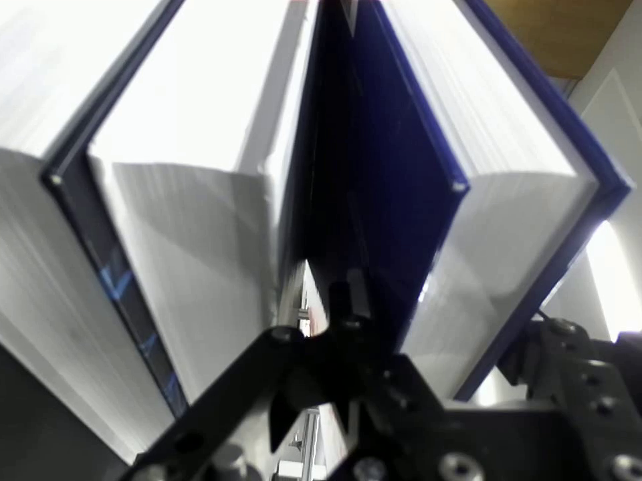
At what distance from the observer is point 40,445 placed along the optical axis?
0.629ft

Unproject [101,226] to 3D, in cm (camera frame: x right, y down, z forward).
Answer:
(-4.7, -0.3, 10.6)

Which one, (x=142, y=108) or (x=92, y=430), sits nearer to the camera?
(x=142, y=108)

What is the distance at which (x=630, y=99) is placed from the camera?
105.34 inches

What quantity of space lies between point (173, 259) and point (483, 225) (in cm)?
7.2

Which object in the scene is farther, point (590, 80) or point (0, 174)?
point (590, 80)

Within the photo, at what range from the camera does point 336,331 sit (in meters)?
0.120

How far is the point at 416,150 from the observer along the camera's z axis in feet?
0.340

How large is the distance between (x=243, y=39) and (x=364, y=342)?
3.43 inches

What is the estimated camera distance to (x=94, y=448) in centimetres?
23.6

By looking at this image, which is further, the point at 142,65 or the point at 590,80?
the point at 590,80

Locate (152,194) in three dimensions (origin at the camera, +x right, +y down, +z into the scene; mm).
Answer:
(-35, -10, 102)

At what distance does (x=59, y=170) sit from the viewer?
0.091 meters

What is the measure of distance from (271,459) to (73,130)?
81 millimetres

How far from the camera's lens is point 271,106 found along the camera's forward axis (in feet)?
0.373

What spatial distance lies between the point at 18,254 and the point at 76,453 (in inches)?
5.68

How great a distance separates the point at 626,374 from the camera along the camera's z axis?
0.115m
